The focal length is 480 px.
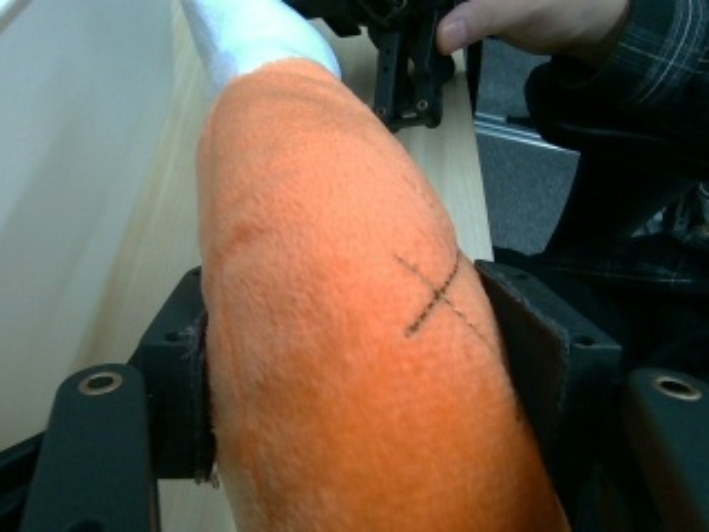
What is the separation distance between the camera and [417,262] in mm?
78

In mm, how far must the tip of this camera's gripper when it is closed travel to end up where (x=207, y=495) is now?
122

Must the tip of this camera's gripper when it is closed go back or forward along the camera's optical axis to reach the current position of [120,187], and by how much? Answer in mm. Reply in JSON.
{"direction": "forward", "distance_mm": 103}

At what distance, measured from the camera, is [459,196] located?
12.08 inches

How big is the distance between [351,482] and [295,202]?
0.139ft

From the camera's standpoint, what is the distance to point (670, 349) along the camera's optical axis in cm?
33.0

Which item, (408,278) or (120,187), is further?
(120,187)

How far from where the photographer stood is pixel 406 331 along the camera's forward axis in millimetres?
71

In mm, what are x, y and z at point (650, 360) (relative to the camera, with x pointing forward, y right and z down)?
(335, 195, 62)

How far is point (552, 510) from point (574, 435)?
0.011 metres

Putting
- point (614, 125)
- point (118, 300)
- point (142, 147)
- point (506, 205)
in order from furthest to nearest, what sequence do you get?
point (506, 205) → point (614, 125) → point (142, 147) → point (118, 300)

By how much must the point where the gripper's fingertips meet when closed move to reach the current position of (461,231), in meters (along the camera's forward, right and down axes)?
(0.178, 0.063, -0.028)

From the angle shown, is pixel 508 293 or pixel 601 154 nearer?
pixel 508 293

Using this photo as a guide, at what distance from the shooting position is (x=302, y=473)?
0.064 m

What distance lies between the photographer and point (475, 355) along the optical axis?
7.4cm

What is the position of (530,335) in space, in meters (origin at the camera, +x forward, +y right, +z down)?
(0.080, 0.028, 0.011)

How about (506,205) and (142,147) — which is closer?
(142,147)

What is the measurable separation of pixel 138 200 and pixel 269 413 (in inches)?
8.47

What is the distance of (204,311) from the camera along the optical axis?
81mm

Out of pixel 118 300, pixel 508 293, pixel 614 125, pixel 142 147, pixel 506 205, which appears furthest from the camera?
pixel 506 205

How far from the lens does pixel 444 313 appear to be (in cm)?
7.5

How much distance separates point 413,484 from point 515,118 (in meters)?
1.549

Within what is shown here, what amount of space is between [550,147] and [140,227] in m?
1.413

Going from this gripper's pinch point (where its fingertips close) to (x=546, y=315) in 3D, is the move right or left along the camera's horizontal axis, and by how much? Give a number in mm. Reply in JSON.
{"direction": "right", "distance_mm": 31}

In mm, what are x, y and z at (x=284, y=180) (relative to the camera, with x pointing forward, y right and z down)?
(80, -12, -14)

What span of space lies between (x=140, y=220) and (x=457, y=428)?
0.220 metres

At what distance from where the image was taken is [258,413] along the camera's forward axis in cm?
6.8
